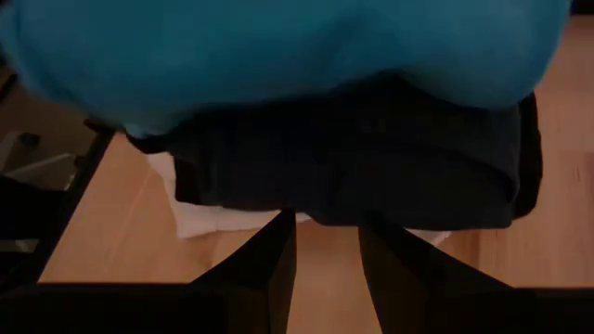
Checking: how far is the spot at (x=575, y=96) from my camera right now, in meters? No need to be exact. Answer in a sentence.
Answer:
The camera is separated from the spot at (x=575, y=96) by 0.22 meters.
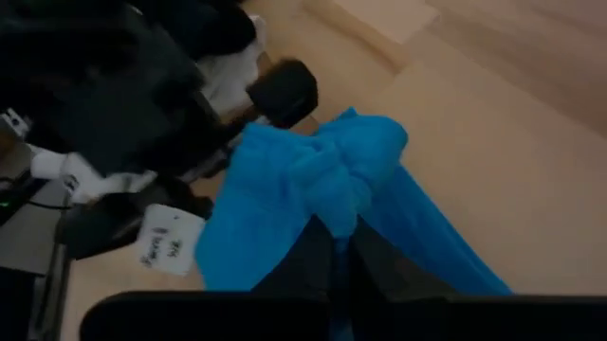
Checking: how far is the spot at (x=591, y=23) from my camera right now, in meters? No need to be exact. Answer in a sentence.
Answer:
The camera is separated from the spot at (x=591, y=23) by 0.18 meters.
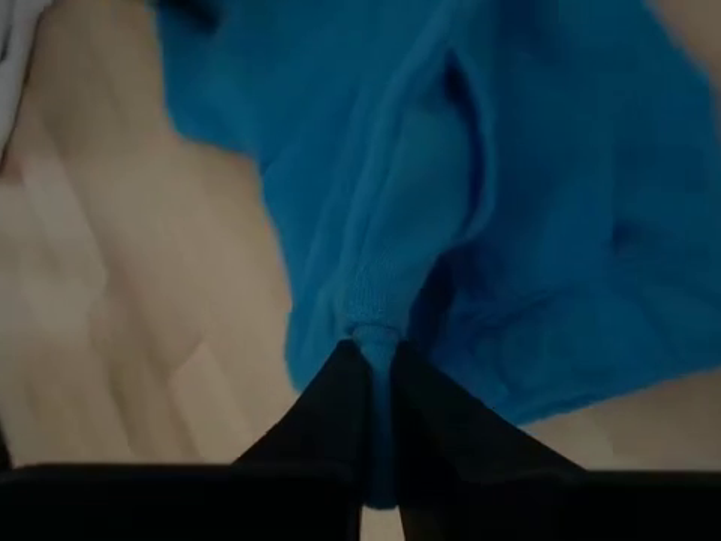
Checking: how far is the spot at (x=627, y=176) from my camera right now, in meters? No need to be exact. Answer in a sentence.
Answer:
The camera is separated from the spot at (x=627, y=176) by 0.15 meters.
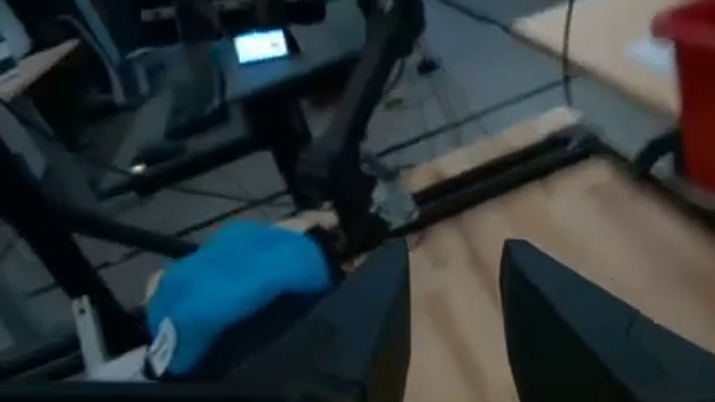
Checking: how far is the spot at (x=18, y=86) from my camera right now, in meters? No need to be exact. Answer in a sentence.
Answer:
The camera is separated from the spot at (x=18, y=86) by 2.33 meters.
